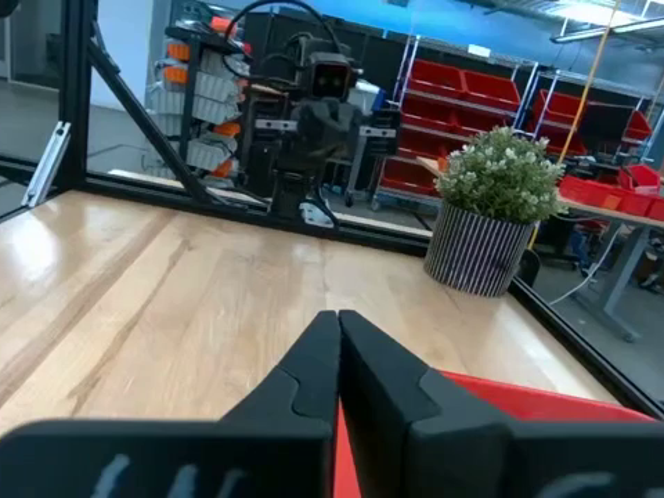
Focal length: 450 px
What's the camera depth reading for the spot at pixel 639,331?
about 2.57 metres
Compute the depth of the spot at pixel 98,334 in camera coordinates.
about 0.35 metres
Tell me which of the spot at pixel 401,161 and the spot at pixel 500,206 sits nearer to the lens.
the spot at pixel 500,206
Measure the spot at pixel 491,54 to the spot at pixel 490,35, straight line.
about 0.46 metres
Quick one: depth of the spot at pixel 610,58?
about 3.84 metres
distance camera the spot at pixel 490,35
about 3.70 metres
